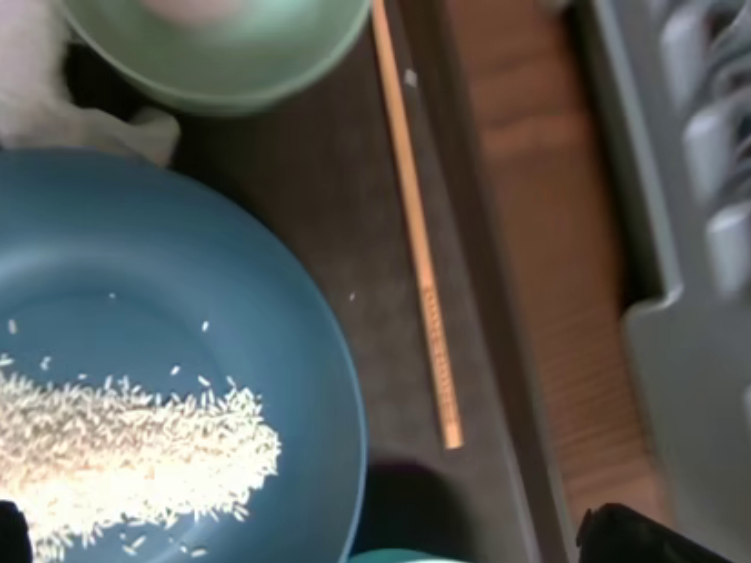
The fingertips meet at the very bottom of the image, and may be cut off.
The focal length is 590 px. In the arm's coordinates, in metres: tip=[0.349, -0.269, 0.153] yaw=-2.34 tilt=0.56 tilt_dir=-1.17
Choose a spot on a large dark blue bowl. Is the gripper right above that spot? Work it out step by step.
Large dark blue bowl: pixel (66, 309)
Going straight down, the gripper lands at: (214, 430)
Gap right in the image ≈ -0.058 m
Gap up in the image ≈ 0.047 m
Image right, in the arm's axes = (cos(yaw), sin(yaw)) = (cos(-2.34), sin(-2.34)) = (-0.696, -0.718)
Image up, in the arm's axes = (-sin(yaw), cos(yaw)) = (0.718, -0.696)
Move = gap right · image right + gap up · image up = -0.058 · (-0.696, -0.718) + 0.047 · (0.718, -0.696) = (0.074, 0.009) m
Goal = tip + move = (0.349, -0.269) + (0.074, 0.009) = (0.423, -0.260) m
Length of the move = √(0.074² + 0.009²) = 0.075 m
Lined up (within 0.02 m)? 0.075 ≥ 0.02, so no
